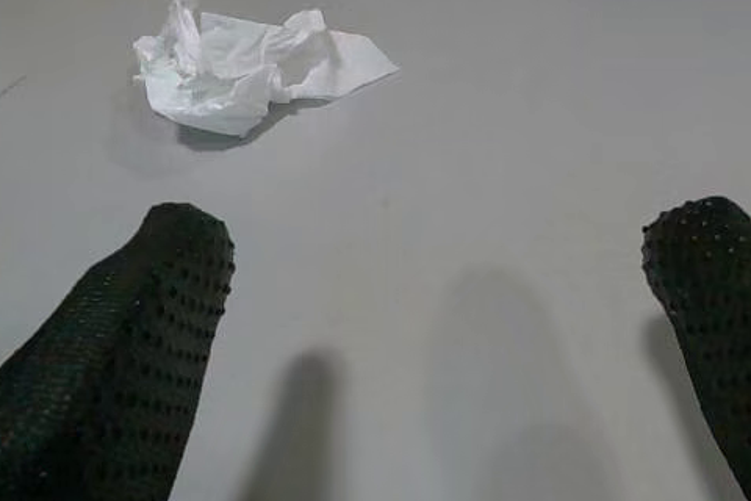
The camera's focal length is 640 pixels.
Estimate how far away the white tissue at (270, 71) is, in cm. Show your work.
True size ≈ 8.0 cm
Edges: (138, 56), (366, 83)
Apparent size = √((366 - 138)² + (83 - 56)²) = 230 px
Distance = focal length · true size / apparent size = 640 · 8.0 / 230 = 22.3 cm
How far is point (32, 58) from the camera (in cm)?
28.8
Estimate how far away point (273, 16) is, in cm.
27.7
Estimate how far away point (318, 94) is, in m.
0.21
